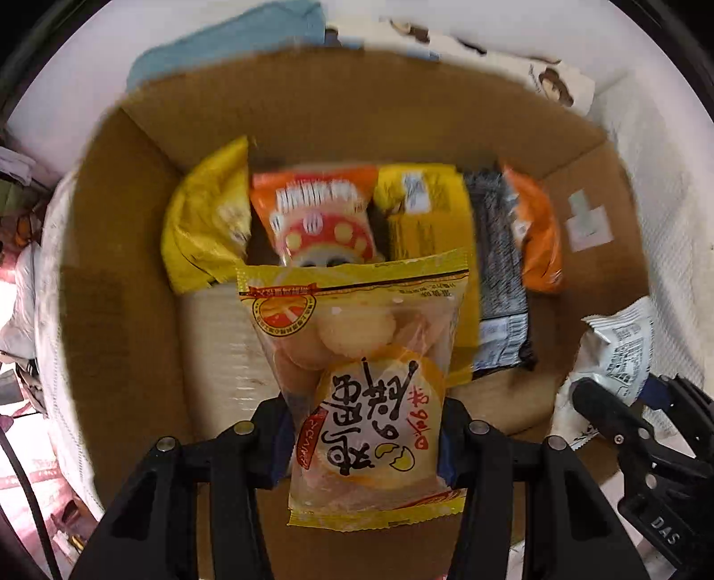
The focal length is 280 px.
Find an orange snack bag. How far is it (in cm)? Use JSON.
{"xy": [313, 218], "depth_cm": 13.6}
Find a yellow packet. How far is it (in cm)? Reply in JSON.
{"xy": [355, 341], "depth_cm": 8.5}
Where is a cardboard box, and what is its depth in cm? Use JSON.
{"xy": [323, 105], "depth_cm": 10.8}
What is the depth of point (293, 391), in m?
0.088
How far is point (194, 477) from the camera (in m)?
0.065
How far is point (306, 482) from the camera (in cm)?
8.5
